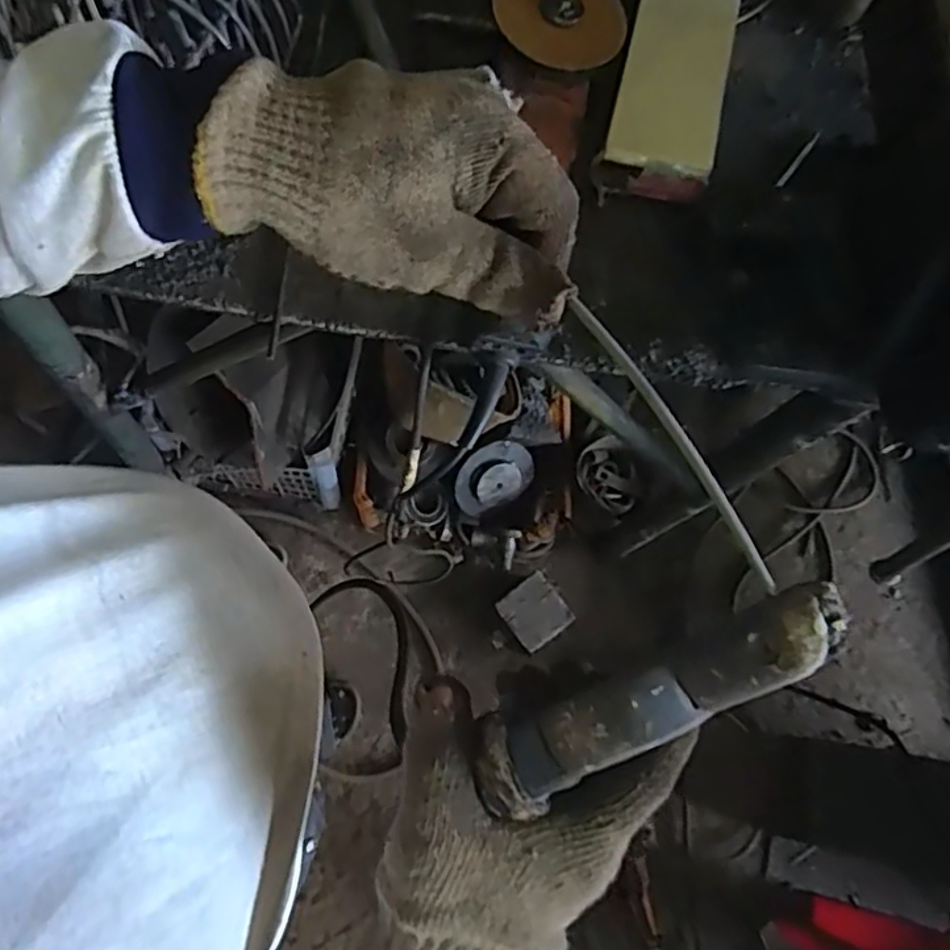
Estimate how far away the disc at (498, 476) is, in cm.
127.0
